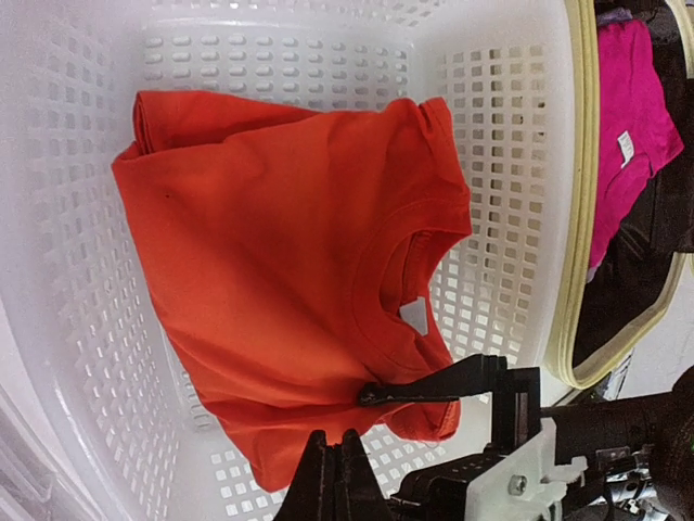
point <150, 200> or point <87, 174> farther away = point <150, 200>
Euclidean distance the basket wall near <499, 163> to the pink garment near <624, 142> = 269mm
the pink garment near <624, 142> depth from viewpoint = 327mm
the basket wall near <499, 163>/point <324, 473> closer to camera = point <324, 473>
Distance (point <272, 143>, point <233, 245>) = 53mm
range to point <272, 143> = 173mm
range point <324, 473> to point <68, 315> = 101mm
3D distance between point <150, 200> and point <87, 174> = 32mm
